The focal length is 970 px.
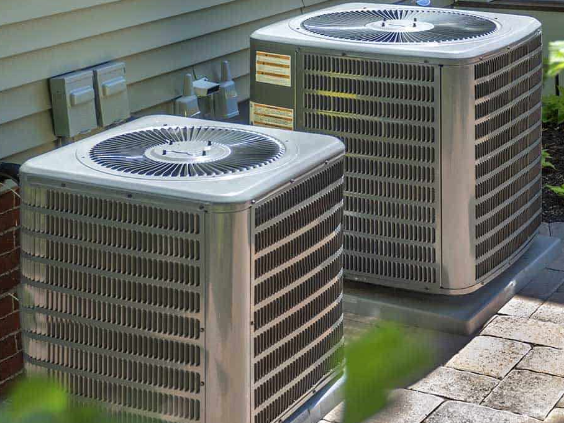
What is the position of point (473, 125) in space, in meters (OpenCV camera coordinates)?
(0.77, -0.35, 3.89)

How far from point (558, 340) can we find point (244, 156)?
174 centimetres

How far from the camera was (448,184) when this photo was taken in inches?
154

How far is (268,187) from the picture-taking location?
9.29 ft

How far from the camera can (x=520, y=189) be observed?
173 inches

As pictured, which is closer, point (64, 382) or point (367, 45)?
point (64, 382)

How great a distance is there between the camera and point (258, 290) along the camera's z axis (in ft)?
9.36

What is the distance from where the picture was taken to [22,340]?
3.16 metres

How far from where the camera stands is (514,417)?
138 inches

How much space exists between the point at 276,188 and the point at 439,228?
132cm

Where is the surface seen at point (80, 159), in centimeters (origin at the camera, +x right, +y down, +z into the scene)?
(-64, -17, 306)

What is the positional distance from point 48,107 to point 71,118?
0.10m

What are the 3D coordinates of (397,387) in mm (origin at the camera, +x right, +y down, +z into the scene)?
(55, 83, 455)

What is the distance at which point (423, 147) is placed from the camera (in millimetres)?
3915

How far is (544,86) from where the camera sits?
698 cm

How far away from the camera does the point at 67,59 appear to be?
152 inches

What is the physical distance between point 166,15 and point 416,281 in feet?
5.34

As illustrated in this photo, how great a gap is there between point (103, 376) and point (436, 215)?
64.6 inches

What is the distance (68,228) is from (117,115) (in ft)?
4.13

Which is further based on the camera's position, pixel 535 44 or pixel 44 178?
pixel 535 44
